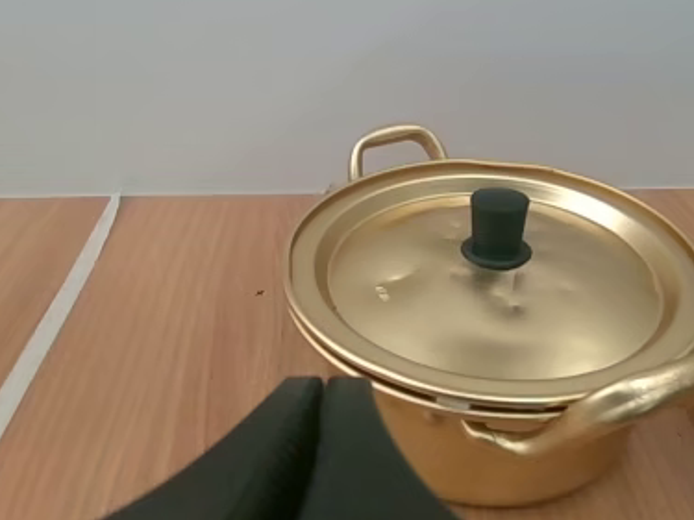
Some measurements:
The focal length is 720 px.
1. how far past the gold pot at [524, 467] is pixel [291, 73], depth-wise
(in m) No need to be exact.
0.20 metres
2. Estimate the true distance between pixel [687, 393] and the gold pot at [524, 467]. (in m) No need to be exact.
0.07 metres
3. Ranking pixel [137, 343] and pixel [687, 393] by distance from the camera, which comes out farther?
Pixel [137, 343]
